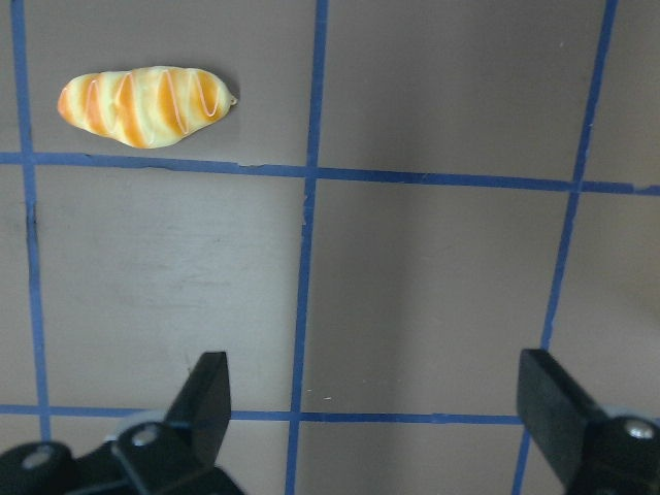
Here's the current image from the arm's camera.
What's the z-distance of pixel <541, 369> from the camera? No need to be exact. Somewhere near 5 inches.
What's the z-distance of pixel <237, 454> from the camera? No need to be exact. Somewhere near 19 inches.
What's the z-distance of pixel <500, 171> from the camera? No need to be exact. Somewhere near 17 inches.
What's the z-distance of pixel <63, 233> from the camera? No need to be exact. Somewhere near 17 inches.
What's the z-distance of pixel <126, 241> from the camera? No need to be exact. Somewhere near 17 inches.
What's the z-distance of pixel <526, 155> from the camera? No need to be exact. Somewhere near 17 inches.
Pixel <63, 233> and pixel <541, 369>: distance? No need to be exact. Straight line: 17 inches.
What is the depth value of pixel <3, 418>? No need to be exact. It's roughly 18 inches from the lens.
